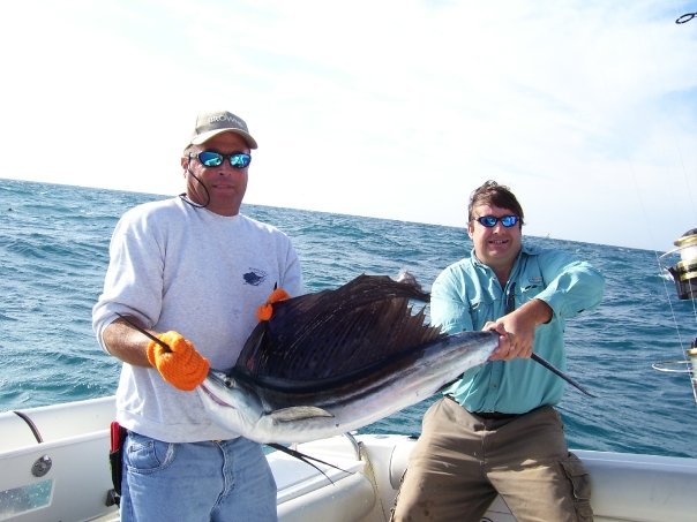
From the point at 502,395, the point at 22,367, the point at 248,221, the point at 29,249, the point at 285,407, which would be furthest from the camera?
the point at 29,249

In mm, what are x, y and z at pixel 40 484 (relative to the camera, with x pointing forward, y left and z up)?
(2434, 1175, -855)

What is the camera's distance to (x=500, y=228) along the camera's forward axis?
116 inches

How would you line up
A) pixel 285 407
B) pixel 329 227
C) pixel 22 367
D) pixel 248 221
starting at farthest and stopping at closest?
pixel 329 227 > pixel 22 367 > pixel 248 221 > pixel 285 407

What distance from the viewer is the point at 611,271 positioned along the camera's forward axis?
26.3 m

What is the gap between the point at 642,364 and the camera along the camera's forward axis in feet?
28.1

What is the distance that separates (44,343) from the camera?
6.84m

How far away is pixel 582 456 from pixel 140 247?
211cm

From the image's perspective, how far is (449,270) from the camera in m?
3.14

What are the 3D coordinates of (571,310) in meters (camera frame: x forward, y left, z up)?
(2.56, -0.90, -0.20)

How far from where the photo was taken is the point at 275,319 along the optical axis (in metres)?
1.93

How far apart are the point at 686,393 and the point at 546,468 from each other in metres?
5.70

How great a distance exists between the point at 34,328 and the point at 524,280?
632cm

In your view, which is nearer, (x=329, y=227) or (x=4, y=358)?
(x=4, y=358)

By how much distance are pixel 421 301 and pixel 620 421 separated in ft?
16.0

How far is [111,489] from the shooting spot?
271 centimetres

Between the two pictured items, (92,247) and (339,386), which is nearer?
(339,386)

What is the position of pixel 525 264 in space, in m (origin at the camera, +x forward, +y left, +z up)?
(2.99, -0.83, -0.02)

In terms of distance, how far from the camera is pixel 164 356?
4.89 ft

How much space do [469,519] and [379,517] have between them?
0.70m

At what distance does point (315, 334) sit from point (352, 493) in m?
1.42

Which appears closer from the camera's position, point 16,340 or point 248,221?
point 248,221

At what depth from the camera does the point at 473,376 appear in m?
2.86
